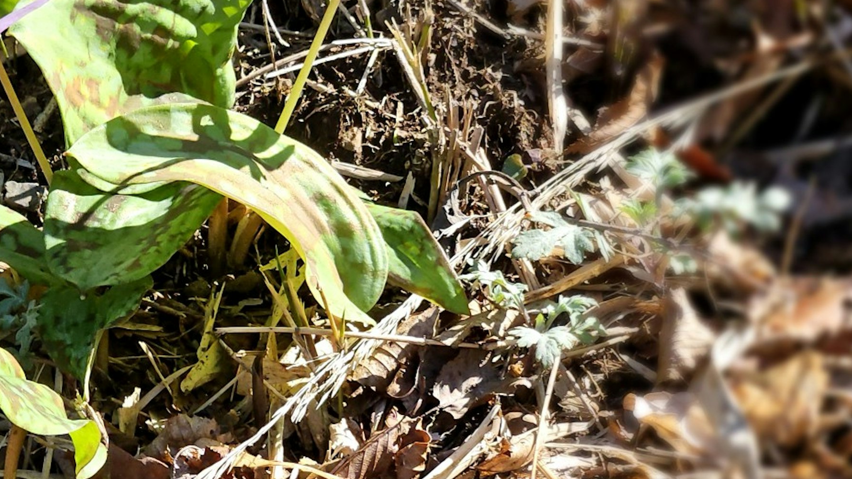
[request] How far is it from the broad green leaf near (x=254, y=185) over to the flower stem near (x=315, y=46)?
[reply] 5.0 centimetres
[request] Next: the spot at (x=780, y=370) or the flower stem near (x=315, y=46), which is closer to the camera?
[reply] the spot at (x=780, y=370)
[request] Compared with the broad green leaf near (x=254, y=185), is the spot at (x=797, y=428) farther from the camera? (Y/N)
[reply] N
[request] For my depth test, please say which of the spot at (x=277, y=316) and the spot at (x=775, y=454) is the farther object.
[reply] the spot at (x=277, y=316)
